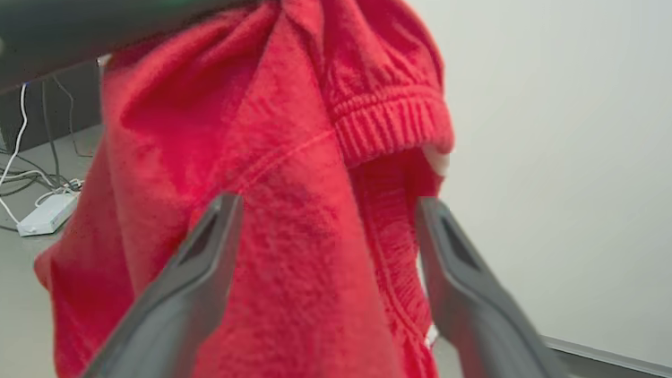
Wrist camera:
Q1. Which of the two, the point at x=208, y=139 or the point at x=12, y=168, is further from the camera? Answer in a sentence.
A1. It's the point at x=12, y=168.

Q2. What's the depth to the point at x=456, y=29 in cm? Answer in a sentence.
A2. Its depth is about 56.4 centimeters.

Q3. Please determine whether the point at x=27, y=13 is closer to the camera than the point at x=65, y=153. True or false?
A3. True.

